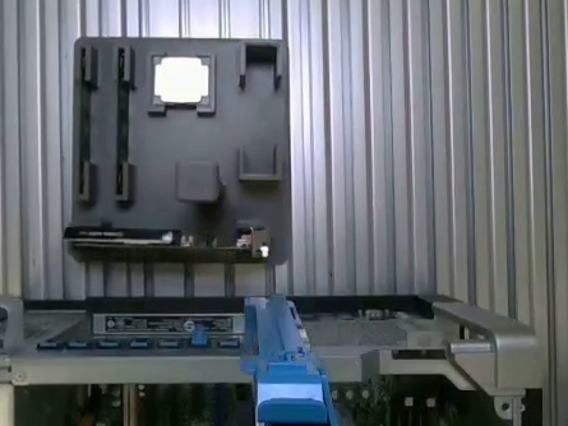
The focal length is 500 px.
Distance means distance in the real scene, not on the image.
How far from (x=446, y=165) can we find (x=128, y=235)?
308 mm

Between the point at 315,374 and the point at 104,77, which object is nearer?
the point at 315,374

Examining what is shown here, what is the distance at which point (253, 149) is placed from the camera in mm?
478

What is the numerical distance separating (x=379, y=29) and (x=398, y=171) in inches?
5.53

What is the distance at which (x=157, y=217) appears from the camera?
466mm

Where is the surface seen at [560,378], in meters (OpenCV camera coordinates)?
(0.273, 0.163, 0.508)

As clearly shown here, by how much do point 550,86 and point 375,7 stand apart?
191mm

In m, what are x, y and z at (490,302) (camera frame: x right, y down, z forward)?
(0.201, 0.088, 0.501)

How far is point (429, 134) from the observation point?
0.504m

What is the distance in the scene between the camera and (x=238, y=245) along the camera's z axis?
402 millimetres

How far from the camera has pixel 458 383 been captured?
0.344 meters

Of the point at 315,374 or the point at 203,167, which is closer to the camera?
the point at 315,374

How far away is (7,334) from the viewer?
1.062 feet

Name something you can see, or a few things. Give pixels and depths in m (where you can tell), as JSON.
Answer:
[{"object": "dark grey plastic holder tray", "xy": [180, 153]}, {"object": "case", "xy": [224, 345], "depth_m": 0.350}]

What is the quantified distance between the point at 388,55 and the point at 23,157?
1.211 ft

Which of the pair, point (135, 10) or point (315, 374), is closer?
point (315, 374)

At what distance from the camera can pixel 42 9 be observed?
1.554 ft

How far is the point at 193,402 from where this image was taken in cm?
46.1
